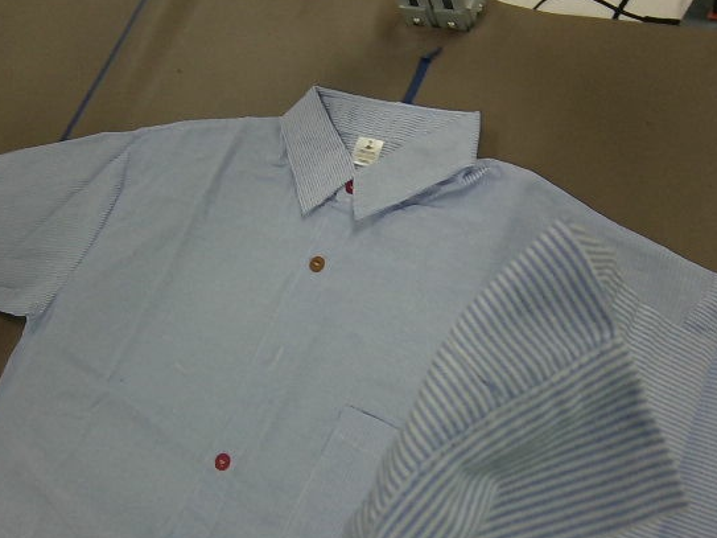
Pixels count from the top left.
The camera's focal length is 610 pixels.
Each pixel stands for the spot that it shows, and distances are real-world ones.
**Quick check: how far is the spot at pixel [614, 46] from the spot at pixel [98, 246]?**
49.3 centimetres

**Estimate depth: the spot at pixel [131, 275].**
57.0 centimetres

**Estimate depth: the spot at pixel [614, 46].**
45.9 centimetres

